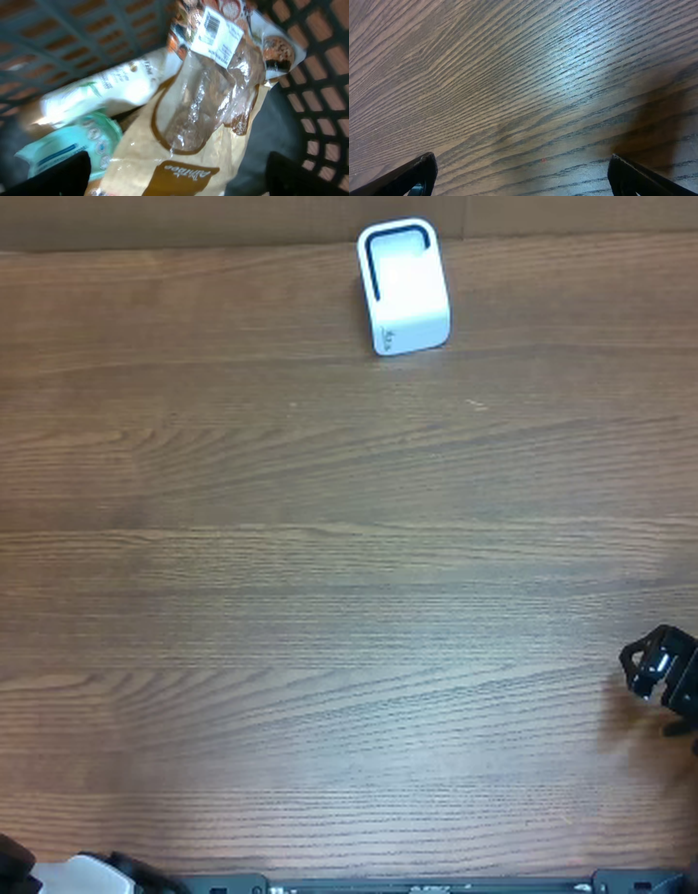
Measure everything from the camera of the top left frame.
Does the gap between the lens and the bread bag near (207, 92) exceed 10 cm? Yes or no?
yes

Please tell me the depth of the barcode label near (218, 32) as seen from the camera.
around 15.9 cm

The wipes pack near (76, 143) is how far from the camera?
around 18.4 cm

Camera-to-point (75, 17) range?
around 12.8 cm

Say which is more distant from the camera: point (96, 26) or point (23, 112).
point (23, 112)

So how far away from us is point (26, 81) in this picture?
around 16.5 cm

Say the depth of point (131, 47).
around 20.3 cm

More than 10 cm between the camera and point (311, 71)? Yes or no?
yes

